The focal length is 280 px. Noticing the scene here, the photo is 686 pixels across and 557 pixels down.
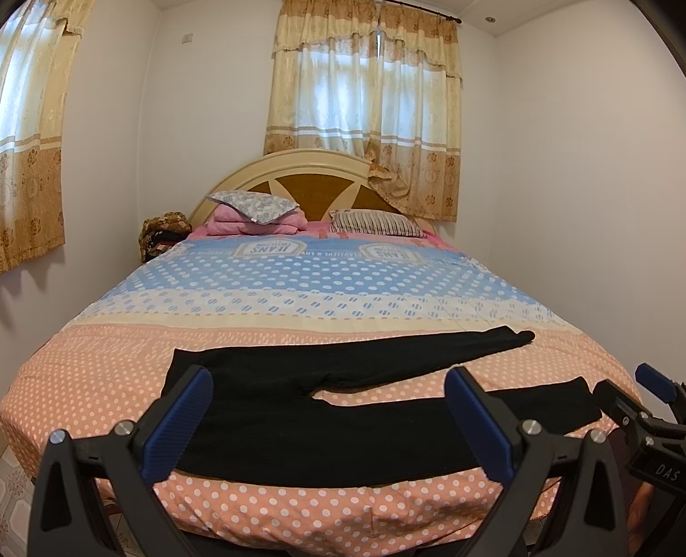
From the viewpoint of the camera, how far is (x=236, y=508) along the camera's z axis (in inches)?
8.75

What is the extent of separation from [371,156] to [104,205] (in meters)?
1.911

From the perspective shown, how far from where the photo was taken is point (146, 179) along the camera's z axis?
67.18 inches

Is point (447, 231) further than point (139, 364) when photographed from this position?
Yes

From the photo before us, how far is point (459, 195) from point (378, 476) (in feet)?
7.396

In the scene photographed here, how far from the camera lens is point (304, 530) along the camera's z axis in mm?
213

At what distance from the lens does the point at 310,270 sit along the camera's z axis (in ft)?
3.268

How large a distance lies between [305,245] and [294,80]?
1342 mm

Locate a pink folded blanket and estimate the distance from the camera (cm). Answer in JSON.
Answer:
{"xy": [257, 226], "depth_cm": 147.9}

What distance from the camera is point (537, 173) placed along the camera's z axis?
5.226 ft

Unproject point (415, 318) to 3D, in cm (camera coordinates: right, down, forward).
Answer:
(18.8, 10.2, 70.5)

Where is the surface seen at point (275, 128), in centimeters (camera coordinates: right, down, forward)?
(-46.7, -107.5, 176.7)

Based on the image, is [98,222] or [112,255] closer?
[98,222]

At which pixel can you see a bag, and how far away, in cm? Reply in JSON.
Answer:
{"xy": [164, 233], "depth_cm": 155.7}

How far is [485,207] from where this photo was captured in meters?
2.164

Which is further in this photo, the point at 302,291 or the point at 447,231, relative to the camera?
the point at 447,231

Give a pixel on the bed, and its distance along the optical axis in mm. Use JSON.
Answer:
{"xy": [289, 296], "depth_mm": 768}

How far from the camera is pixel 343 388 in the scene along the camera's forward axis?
1.453 ft

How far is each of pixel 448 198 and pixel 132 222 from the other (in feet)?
8.107

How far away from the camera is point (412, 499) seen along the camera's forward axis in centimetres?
25.3
